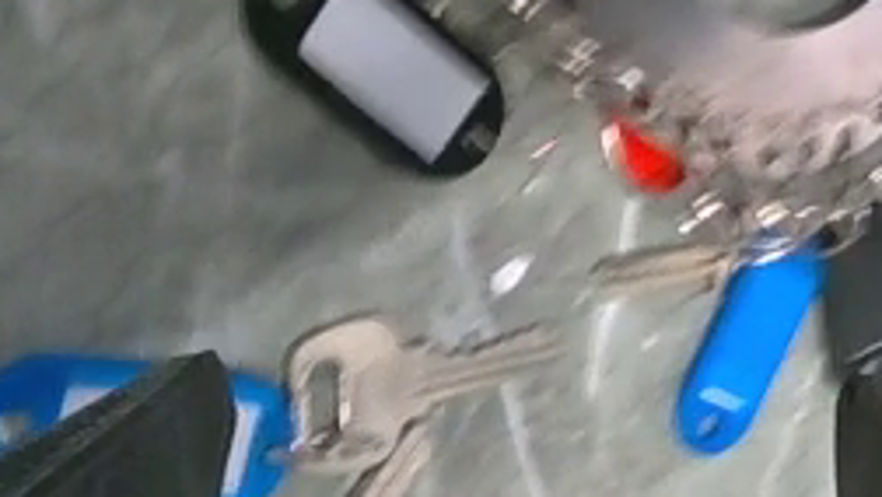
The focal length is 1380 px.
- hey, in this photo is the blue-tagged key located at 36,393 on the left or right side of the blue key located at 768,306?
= left
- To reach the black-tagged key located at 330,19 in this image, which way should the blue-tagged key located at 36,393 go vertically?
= up
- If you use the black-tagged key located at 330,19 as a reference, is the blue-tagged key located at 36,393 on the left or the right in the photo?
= left
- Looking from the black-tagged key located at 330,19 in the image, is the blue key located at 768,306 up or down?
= down
